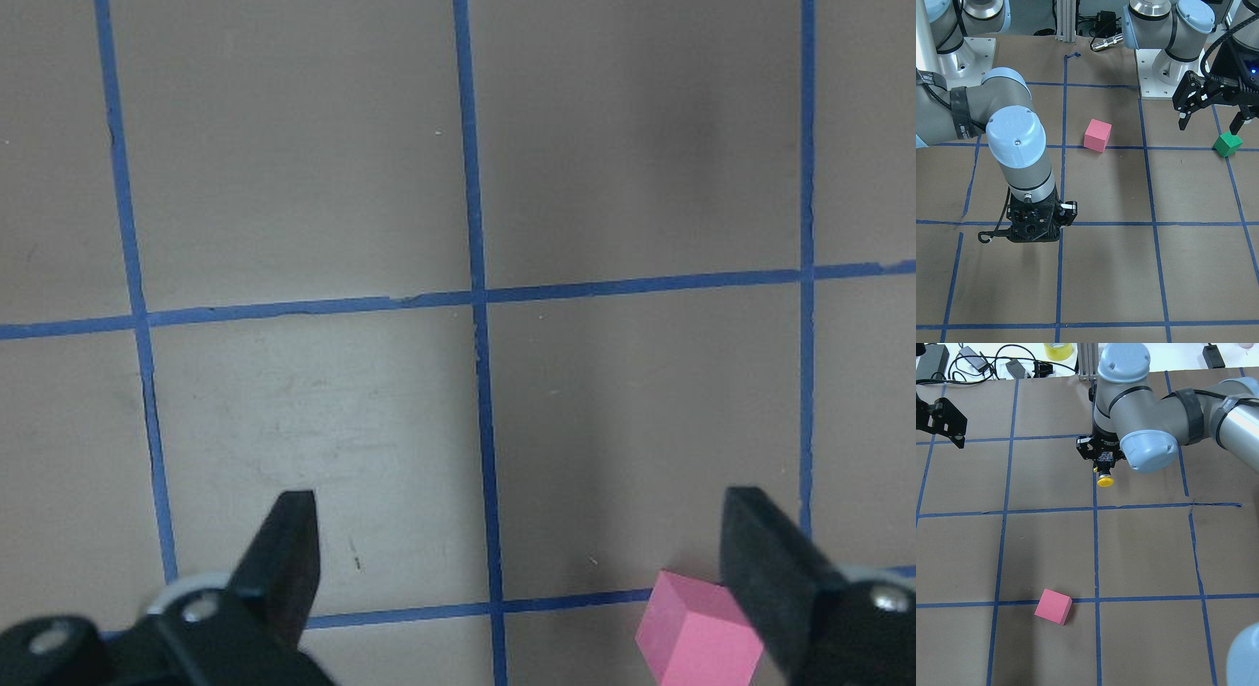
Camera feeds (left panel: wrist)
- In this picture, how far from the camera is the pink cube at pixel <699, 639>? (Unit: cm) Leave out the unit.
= 45.1
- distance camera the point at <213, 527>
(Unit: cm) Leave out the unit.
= 49.8
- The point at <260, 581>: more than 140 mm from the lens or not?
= no
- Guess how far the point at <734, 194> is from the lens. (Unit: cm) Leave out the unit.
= 47.6
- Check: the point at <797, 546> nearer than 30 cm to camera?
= yes
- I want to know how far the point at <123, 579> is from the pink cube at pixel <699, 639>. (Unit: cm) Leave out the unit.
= 41.2
